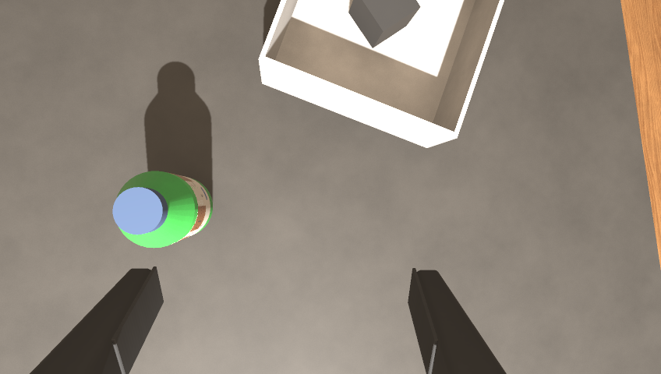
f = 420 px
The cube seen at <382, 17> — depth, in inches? Looks like 14.3 inches.
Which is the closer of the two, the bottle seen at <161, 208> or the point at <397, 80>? The bottle seen at <161, 208>.
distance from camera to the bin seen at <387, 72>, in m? 0.406 metres or so.
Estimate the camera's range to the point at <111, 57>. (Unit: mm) The camera is 378 millimetres from the point at <111, 57>.
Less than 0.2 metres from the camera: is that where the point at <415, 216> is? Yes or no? no
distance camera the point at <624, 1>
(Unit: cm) It's about 149.5 centimetres away.
